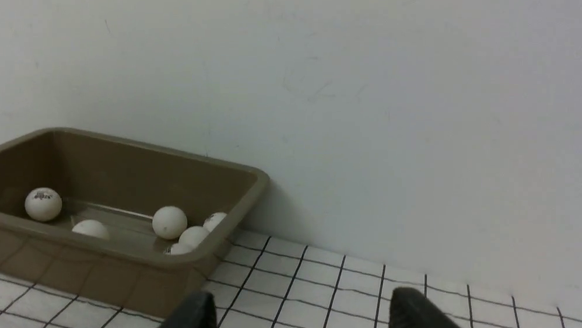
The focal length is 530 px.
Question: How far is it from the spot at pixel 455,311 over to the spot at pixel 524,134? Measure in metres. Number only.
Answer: 0.197

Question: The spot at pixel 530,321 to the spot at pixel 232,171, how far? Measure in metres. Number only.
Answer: 0.368

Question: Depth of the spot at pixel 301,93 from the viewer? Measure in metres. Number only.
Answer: 0.592

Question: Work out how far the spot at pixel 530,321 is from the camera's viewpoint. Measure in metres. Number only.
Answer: 0.559

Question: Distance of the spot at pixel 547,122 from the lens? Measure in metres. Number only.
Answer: 0.528

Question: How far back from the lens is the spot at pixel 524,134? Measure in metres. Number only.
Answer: 0.539

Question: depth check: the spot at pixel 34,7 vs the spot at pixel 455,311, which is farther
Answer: spot at pixel 34,7

